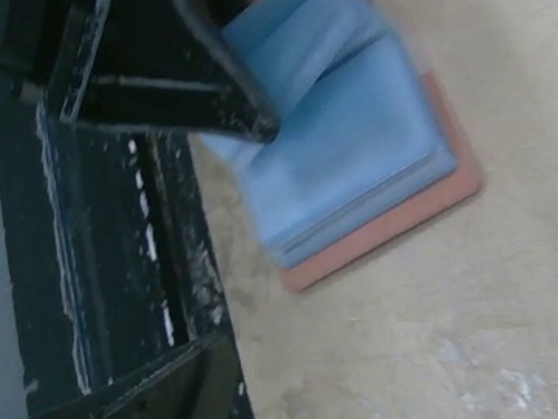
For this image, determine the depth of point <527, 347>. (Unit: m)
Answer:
0.246 metres
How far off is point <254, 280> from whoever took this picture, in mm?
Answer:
334 millimetres
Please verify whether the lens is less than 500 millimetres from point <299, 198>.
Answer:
yes
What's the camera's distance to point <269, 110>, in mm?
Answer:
280 millimetres
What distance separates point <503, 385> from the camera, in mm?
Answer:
251 millimetres
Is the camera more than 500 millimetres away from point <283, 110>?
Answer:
no
